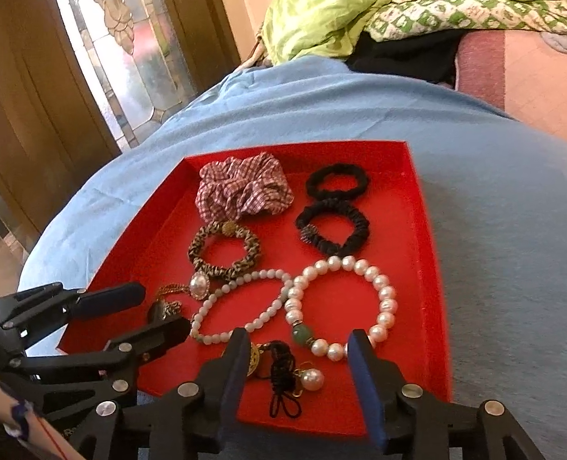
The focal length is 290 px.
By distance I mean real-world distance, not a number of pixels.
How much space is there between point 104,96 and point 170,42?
0.30 metres

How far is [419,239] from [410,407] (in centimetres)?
13.9

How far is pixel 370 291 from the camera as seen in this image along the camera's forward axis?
0.545 ft

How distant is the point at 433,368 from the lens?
0.372ft

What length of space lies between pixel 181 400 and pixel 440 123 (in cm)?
41.5

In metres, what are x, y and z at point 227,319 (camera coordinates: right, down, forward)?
(-0.036, 0.056, 0.173)

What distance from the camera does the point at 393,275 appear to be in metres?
0.17

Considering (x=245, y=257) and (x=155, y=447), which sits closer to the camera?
(x=155, y=447)

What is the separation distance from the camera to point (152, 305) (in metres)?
0.19

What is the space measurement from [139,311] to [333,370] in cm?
15.2

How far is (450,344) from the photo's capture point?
0.13 meters

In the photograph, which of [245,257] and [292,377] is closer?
[292,377]

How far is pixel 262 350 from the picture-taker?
14.6 cm

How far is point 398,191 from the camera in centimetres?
23.5

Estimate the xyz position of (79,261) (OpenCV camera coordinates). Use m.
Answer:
(-0.241, 0.029, 0.272)

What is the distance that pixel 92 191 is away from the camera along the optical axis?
39.1cm

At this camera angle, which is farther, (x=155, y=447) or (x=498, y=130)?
(x=498, y=130)

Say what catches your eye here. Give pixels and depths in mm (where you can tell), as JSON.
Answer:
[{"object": "pearl charm", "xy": [312, 379], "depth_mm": 126}, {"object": "black cord", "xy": [282, 378]}]
